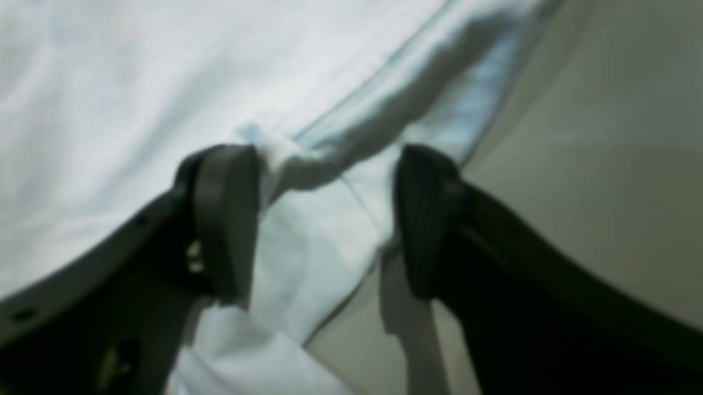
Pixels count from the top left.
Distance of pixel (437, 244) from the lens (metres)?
0.085
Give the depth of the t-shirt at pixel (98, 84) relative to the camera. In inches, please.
4.7
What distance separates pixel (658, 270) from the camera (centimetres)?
13.0
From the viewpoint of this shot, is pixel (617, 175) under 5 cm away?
no
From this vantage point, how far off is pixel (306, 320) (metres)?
0.110
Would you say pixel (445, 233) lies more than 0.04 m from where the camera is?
yes
